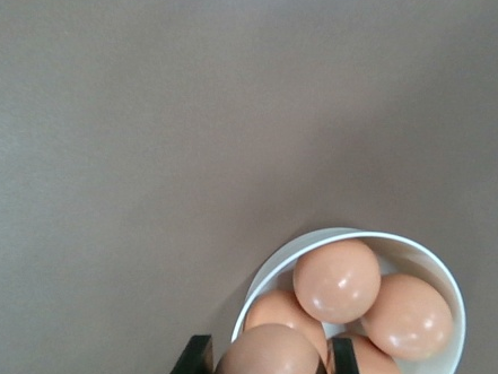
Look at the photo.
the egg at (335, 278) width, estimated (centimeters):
4.0
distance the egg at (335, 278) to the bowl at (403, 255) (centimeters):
4.8
